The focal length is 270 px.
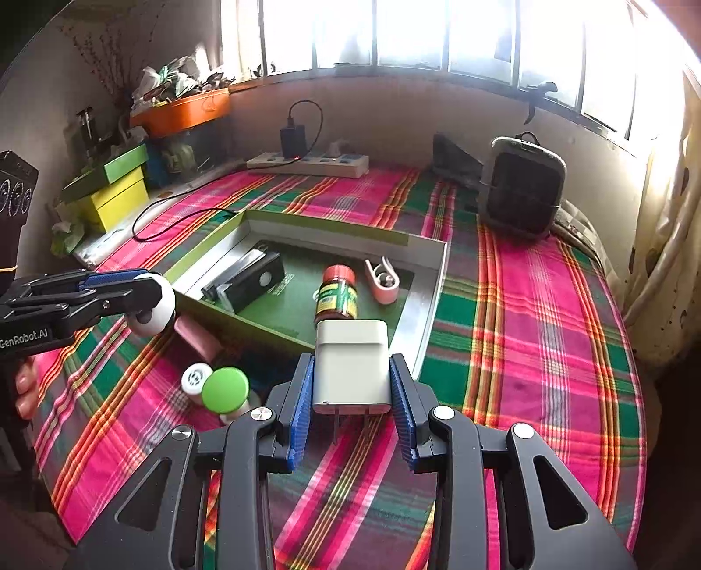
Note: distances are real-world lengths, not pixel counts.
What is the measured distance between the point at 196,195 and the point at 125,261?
21.2cm

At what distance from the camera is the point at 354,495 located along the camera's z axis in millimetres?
128

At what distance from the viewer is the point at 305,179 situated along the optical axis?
1.527 feet

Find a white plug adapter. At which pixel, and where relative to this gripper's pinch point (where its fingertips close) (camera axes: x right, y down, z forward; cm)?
[353,366], offset (0.1, -0.7, -2.1)

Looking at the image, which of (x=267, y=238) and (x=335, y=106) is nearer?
(x=267, y=238)

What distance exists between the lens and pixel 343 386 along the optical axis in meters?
0.10

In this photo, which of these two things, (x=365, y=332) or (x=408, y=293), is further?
(x=408, y=293)

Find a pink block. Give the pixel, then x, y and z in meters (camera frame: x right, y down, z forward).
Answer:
[197,337], at (-0.119, 0.034, 0.187)

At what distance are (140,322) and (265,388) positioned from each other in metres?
0.10

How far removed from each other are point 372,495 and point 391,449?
1.29 inches

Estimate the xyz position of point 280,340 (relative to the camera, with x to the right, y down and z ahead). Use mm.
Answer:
(-46, 31, 175)

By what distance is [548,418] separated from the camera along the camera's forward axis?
14.9 cm

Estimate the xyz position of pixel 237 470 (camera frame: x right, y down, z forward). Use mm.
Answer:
(-28, 44, 53)

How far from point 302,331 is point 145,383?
152 mm

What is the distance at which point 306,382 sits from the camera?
0.325ft

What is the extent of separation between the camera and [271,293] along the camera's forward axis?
0.815ft

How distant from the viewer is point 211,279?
26.5 centimetres

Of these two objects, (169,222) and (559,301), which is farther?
(169,222)

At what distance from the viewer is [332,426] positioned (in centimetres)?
16.2

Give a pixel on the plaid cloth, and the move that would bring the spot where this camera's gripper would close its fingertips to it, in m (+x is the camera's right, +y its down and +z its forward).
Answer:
(548, 307), offset (0.211, -0.023, 0.100)
